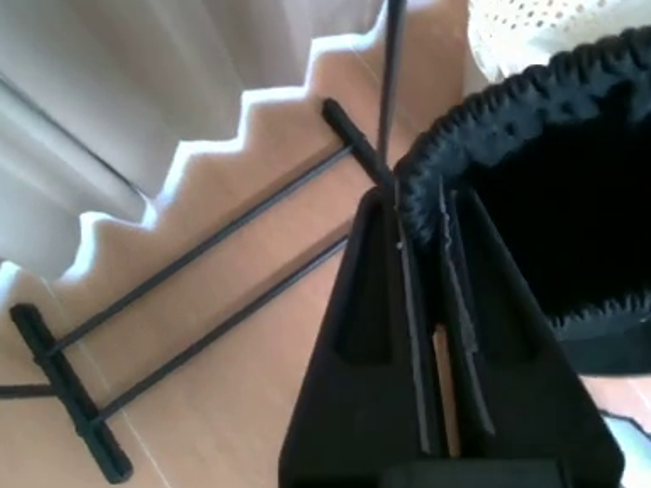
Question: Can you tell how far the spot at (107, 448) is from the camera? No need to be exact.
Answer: Close to 106 centimetres.

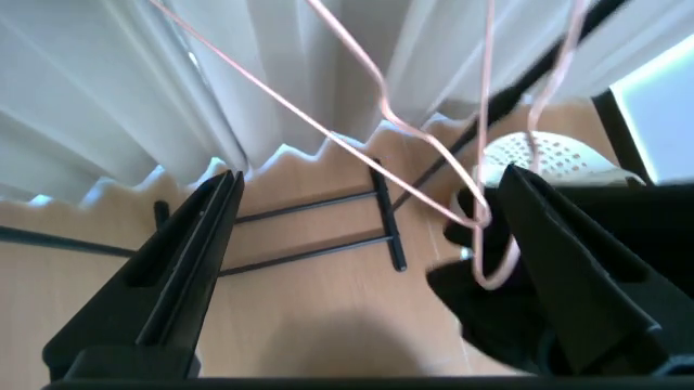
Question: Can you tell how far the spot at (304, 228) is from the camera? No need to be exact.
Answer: Close to 120 centimetres.

